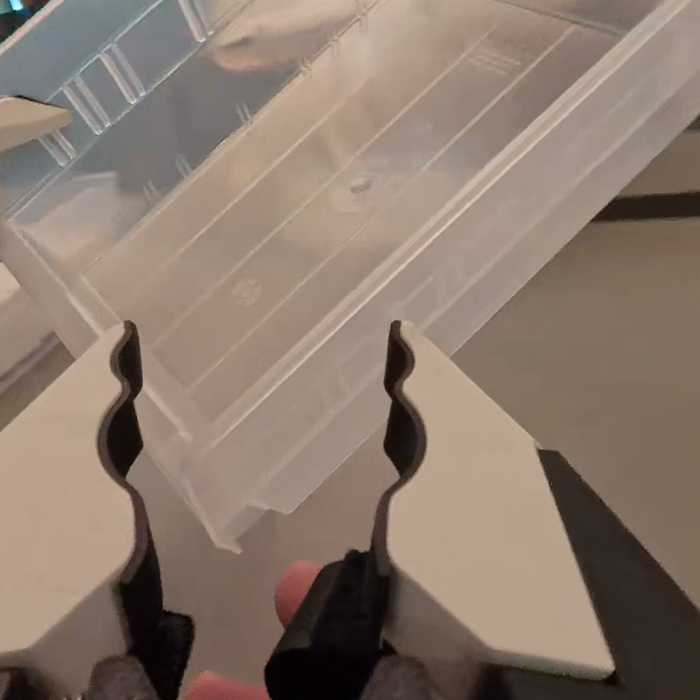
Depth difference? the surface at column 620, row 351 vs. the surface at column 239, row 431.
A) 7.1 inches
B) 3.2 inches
A) 7.1 inches
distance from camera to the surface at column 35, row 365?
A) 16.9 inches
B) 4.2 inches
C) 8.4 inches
A) 16.9 inches
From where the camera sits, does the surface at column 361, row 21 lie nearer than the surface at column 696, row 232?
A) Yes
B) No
A) Yes
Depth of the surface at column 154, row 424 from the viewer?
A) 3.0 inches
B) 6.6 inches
B) 6.6 inches
